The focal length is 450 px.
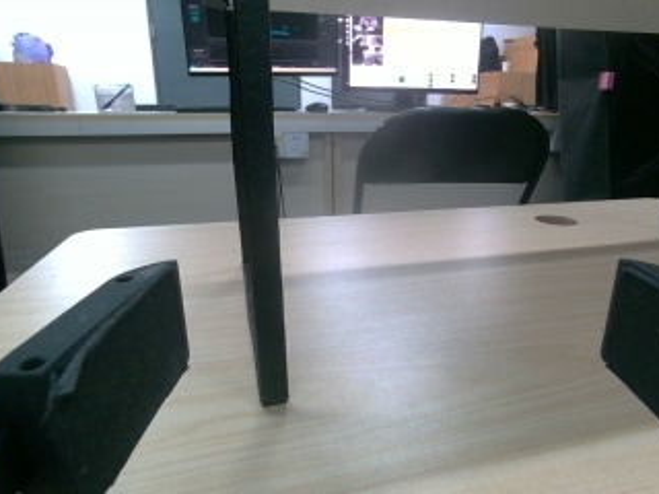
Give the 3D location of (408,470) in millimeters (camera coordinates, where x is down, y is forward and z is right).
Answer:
(87, 172, 31)

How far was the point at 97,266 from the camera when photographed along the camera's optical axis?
40.0 cm

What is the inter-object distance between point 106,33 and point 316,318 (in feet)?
14.98

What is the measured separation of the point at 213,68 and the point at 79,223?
75.3cm

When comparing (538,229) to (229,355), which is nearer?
(229,355)

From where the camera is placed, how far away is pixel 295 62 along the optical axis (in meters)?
1.79

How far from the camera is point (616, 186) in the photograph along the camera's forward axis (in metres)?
1.42

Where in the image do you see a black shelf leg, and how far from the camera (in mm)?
[258,206], 179 mm

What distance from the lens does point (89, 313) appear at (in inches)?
2.86

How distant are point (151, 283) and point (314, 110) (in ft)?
5.26

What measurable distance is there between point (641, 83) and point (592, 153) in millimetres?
250

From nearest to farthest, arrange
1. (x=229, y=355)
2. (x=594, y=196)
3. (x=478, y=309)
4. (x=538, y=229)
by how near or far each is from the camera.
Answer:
(x=229, y=355), (x=478, y=309), (x=538, y=229), (x=594, y=196)

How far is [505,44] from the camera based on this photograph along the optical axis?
3749 mm

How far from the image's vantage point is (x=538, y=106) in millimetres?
1881

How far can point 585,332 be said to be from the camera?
0.27 meters

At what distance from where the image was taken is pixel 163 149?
1.46 m

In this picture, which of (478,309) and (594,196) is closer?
(478,309)

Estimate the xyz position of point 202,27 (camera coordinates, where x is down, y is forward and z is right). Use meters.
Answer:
(-0.815, 1.675, -0.468)
